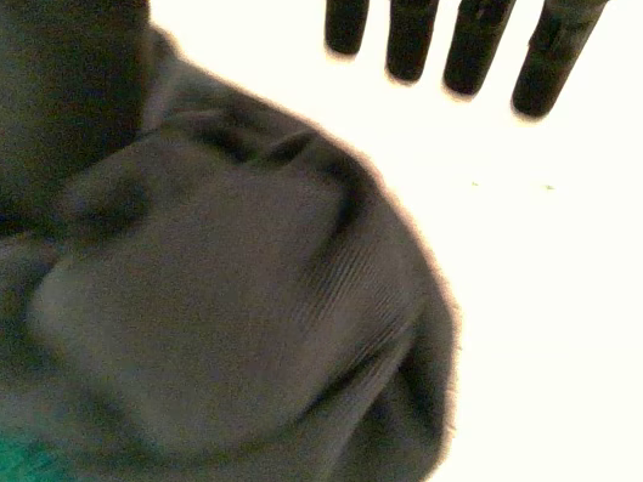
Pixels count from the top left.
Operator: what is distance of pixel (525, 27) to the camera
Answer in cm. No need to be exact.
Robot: 48 cm
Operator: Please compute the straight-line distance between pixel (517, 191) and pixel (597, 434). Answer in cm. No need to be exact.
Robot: 25 cm
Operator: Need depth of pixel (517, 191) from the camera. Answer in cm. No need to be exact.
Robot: 48 cm
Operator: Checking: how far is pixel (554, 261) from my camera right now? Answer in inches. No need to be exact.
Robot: 19 in
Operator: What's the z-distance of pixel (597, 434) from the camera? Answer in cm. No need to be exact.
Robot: 47 cm
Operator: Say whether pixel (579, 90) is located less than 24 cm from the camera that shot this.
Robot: no
